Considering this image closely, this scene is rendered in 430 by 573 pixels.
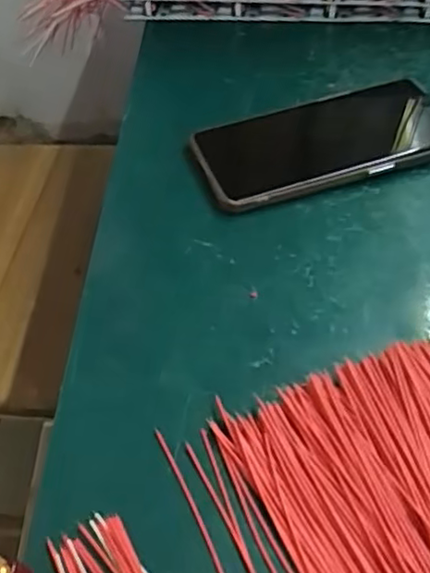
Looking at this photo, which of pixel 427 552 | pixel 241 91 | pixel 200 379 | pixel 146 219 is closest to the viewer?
pixel 427 552

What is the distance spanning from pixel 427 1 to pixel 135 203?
0.294m

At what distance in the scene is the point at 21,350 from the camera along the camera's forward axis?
592mm

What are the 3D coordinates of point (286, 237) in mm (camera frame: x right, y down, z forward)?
(41, -28, 366)

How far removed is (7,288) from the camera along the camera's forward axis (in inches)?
25.46

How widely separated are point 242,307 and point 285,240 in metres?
0.053

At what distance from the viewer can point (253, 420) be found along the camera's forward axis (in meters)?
0.289

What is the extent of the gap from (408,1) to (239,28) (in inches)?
5.27

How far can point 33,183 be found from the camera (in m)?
0.746

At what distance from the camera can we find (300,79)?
18.39 inches

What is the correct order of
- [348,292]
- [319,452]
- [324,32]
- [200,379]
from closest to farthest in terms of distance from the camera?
[319,452], [200,379], [348,292], [324,32]

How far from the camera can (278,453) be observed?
0.278m

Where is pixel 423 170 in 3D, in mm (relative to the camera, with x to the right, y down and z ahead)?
(129, -72, 398)

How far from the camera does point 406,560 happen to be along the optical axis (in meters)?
0.244

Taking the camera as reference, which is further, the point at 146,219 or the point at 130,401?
the point at 146,219

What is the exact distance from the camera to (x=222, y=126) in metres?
0.427

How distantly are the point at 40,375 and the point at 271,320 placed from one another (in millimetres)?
308

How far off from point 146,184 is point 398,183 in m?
0.155

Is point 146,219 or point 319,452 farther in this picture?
point 146,219

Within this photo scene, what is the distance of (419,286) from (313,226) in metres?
0.068

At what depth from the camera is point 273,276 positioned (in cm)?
34.7

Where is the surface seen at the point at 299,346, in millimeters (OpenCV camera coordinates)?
(42, 30, 318)

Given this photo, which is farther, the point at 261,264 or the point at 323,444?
the point at 261,264
